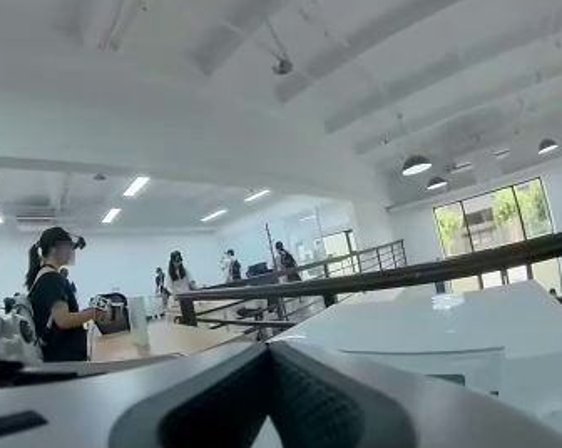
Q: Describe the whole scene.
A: This is a bright, mostly white indoor space with a high ceiling, long ceiling lights and a large window showing greenery outside. Several people are standing around tables, and the one nearest on the left wears dark clothes and a cap. A dark metal railing crosses the room, and a gripper's dark fingers are at the bottom of the view.
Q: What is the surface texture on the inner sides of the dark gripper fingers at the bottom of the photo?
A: The inner sides of the fingers have a fine, bumpy, grid-like texture.
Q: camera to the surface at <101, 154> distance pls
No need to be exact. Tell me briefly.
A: About 7 ft.
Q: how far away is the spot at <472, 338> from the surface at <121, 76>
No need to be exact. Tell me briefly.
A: Just about 11 ft.
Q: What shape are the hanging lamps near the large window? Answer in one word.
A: Dome
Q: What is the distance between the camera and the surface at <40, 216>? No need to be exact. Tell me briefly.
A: The depth is 13 ft.
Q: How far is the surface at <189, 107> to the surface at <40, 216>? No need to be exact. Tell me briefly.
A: ~14 ft
